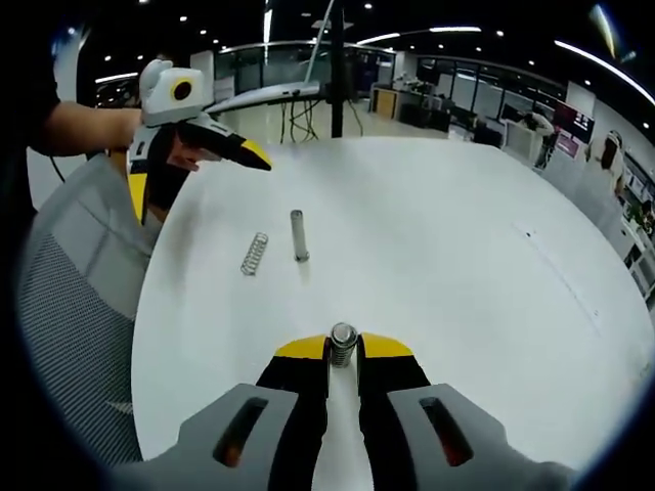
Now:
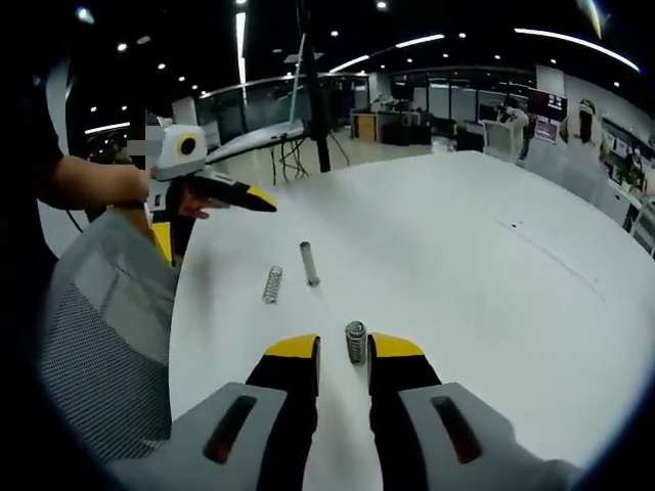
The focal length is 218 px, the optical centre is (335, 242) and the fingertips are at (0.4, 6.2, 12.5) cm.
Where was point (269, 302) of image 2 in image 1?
[248, 274]
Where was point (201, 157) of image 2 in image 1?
[195, 103]
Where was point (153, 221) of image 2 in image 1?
[130, 171]
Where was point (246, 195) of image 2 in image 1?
[240, 149]
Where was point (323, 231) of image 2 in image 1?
[321, 200]
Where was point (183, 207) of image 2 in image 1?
[172, 156]
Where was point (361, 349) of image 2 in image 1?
[346, 355]
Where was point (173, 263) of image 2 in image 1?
[143, 220]
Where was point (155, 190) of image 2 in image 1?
[139, 137]
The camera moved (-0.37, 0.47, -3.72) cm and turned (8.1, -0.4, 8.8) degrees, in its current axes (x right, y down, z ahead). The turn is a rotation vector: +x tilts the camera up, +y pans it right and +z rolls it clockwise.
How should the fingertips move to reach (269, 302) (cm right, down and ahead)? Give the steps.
In image 1: (248, 274)
Lens distortion: too large to triangulate
Estimated depth ≈ 24.5 cm
Right of the camera ≈ -7.9 cm
Down from the camera ≈ 7.3 cm
Offset = (right, down, depth) - fingertips = (-7.9, 7.3, 24.5) - (0.4, 6.2, 12.5) = (-8.3, 1.1, 12.0) cm
Between the fingers? no
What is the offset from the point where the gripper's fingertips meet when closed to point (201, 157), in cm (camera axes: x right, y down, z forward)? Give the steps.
In image 1: (195, 103)
Lens distortion: too large to triangulate
Estimated depth ≈ 22.5 cm
Right of the camera ≈ -17.3 cm
Down from the camera ≈ -10.9 cm
Offset = (right, down, depth) - fingertips = (-17.3, -10.9, 22.5) - (0.4, 6.2, 12.5) = (-17.7, -17.1, 10.0) cm
Between the fingers? no
